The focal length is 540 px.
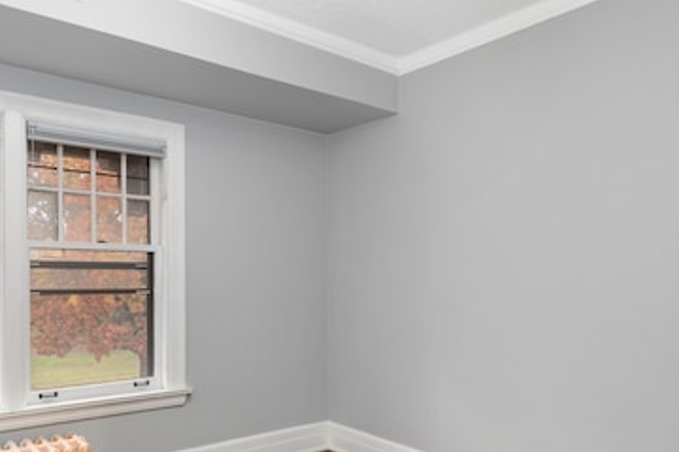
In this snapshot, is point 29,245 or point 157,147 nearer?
point 29,245

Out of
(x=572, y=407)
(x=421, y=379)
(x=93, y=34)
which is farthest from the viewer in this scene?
(x=421, y=379)

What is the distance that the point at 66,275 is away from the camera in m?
3.11

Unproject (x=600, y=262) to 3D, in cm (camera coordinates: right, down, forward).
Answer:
(133, 21, 309)

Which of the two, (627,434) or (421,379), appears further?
(421,379)

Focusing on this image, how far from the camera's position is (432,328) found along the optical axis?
378 centimetres

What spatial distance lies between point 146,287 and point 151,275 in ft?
0.28

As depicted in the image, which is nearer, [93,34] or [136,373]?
[93,34]

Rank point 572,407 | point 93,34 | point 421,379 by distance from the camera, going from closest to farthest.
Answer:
1. point 93,34
2. point 572,407
3. point 421,379

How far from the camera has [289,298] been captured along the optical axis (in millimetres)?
4192

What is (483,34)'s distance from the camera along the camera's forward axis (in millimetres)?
3636

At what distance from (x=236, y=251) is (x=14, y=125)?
5.44 ft

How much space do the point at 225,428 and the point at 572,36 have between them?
3.21 m

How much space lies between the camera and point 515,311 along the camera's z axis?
11.1 feet

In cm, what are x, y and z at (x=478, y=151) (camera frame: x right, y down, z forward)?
(83, -44, 363)

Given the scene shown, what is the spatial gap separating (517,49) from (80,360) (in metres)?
3.23

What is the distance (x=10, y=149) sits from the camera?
2.86 meters

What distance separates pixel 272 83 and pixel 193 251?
122cm

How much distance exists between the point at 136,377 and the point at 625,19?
11.3ft

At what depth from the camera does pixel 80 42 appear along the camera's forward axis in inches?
105

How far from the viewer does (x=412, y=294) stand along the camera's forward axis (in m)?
3.91

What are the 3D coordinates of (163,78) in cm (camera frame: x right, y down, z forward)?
(-105, -87, 318)

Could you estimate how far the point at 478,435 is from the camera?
346 centimetres
